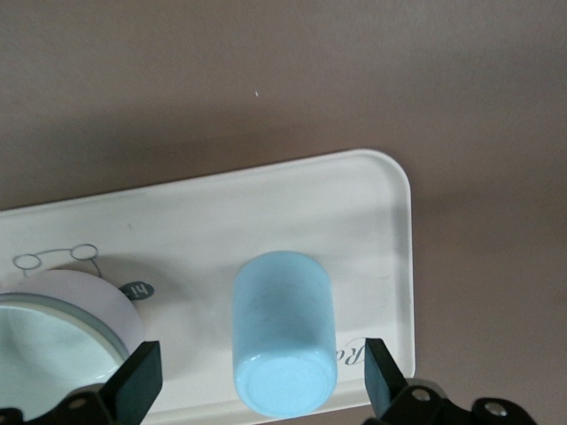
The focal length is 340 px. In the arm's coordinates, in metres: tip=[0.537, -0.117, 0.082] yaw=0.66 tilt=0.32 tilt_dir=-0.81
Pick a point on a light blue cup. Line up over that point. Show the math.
Light blue cup: pixel (284, 345)
Going straight down, the gripper lands at: (266, 279)
Error right in the picture ≈ 0.010 m
Error up in the picture ≈ -0.007 m
Picture right, in the arm's axes = (cos(yaw), sin(yaw)) = (cos(0.66), sin(0.66)) = (0.790, 0.613)
Picture up, in the arm's axes = (-sin(yaw), cos(yaw)) = (-0.613, 0.790)
Move = error right × picture right + error up × picture up = 0.010 × (0.790, 0.613) + (-0.007) × (-0.613, 0.790) = (0.012, 0.001) m
Goal = tip + move = (0.537, -0.117) + (0.012, 0.001) = (0.549, -0.116) m
Length of the move = √(0.012² + 0.001²) = 0.012 m
Lined up to begin with (within 0.02 m)? 0.012 < 0.02, so yes
